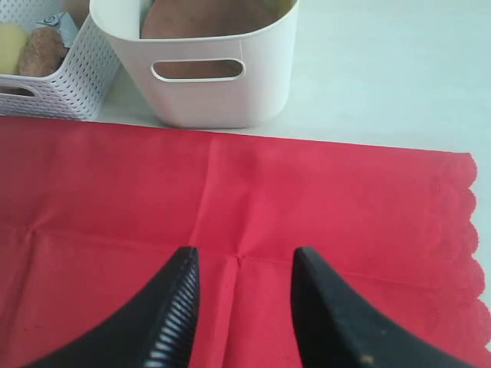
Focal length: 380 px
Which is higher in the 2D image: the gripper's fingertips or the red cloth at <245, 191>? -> The red cloth at <245, 191> is higher in the 2D image.
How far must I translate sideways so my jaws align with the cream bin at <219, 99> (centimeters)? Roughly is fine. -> Measured left/right from the fingertips, the cream bin at <219, 99> sits 2 centimeters to the left.
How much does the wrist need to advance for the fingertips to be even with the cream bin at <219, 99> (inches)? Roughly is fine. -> Ignoring sideways offset, the cream bin at <219, 99> is ahead of the fingertips along the tool axis by 10 inches.
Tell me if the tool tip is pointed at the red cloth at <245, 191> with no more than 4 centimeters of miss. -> No
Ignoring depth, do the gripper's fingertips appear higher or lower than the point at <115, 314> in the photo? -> In the photo, the gripper's fingertips appear higher than the point at <115, 314>.
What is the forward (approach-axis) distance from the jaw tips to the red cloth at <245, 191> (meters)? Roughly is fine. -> The along-axis distance from the fingertips to the red cloth at <245, 191> works out to 0.24 meters.
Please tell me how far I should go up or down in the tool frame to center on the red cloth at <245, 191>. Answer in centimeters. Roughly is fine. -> For the arm to point straight at the red cloth at <245, 191>, its up/down shift in the tool frame is 8 centimeters down.
